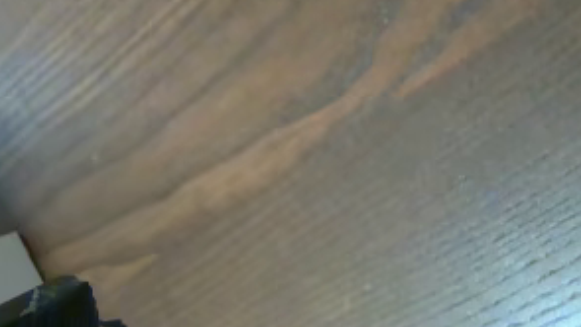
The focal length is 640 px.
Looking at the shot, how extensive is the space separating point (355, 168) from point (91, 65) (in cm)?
13.9

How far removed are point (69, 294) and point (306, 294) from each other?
18.1 centimetres

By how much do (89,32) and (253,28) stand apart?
0.291 feet

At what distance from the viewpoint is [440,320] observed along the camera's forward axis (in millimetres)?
242

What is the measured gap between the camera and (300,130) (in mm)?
258

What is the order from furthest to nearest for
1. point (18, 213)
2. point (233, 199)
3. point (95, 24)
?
point (18, 213), point (95, 24), point (233, 199)

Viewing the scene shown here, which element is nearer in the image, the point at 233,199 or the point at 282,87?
the point at 282,87

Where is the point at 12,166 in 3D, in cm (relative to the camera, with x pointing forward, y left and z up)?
(35.0, 13.7, 0.0)

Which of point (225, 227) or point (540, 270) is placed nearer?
point (540, 270)

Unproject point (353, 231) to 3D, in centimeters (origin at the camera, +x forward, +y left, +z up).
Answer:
(25.5, -2.6, -2.6)

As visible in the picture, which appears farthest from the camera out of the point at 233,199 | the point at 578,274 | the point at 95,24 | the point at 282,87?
the point at 95,24

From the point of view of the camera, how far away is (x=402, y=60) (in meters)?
0.229

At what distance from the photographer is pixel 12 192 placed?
35.3cm

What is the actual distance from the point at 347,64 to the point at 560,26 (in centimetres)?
8.0

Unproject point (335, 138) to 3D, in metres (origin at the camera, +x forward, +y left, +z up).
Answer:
(0.251, -0.018, 0.010)

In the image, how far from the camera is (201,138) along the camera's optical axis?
0.933ft

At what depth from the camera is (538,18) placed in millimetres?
201

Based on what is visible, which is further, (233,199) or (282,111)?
(233,199)

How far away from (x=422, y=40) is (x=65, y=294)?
16.1 centimetres

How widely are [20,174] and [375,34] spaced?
20.7 centimetres

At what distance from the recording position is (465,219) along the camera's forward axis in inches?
9.02

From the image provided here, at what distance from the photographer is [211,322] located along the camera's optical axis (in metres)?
0.301

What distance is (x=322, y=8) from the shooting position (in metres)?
0.242
